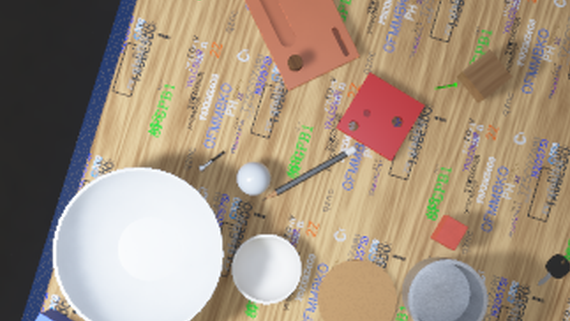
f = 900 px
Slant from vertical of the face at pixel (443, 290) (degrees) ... 90
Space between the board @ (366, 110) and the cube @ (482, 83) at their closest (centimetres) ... 5.3
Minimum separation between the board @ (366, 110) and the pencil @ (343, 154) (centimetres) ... 0.8
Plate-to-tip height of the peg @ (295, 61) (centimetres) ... 2.0
